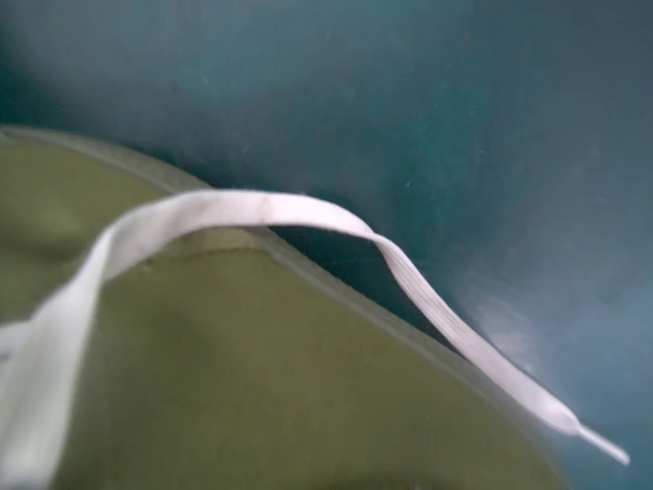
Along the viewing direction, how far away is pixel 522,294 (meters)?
0.11 m
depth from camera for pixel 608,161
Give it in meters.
0.09 m
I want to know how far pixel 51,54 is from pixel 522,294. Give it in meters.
0.23 m
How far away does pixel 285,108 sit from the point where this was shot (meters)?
0.12 m
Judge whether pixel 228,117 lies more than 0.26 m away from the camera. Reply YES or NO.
NO
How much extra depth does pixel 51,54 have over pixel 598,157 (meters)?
0.04 m
